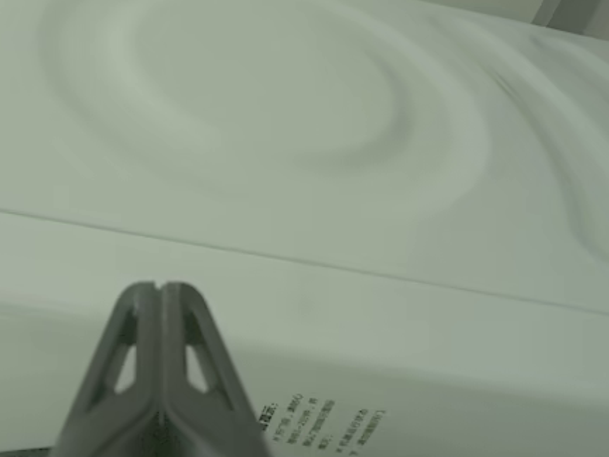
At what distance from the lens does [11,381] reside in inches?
8.91

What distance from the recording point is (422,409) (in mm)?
254

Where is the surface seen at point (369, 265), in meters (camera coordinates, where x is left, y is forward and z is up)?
(-0.022, 0.257, -0.013)

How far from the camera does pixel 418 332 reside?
255 mm

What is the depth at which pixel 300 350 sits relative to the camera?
0.23 meters

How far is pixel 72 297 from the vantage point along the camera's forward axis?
0.737 feet

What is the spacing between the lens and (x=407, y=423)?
256mm

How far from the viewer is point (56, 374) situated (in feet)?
0.74

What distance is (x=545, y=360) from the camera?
0.27 meters

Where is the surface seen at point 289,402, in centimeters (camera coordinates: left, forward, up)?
(0.5, 23.6, -5.9)

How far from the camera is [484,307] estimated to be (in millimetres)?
268
